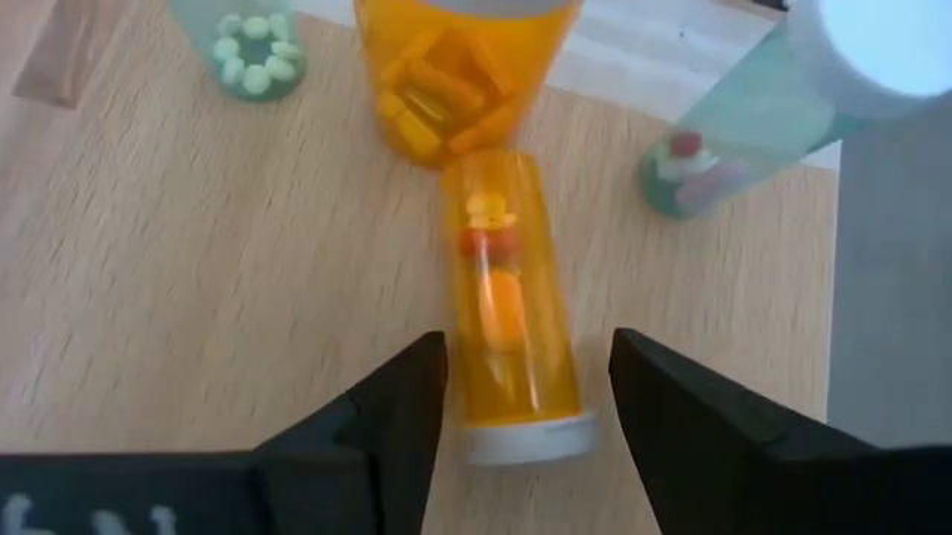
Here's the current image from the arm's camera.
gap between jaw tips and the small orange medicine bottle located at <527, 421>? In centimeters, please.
1.9 centimeters
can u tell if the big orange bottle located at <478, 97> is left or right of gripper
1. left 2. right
1.
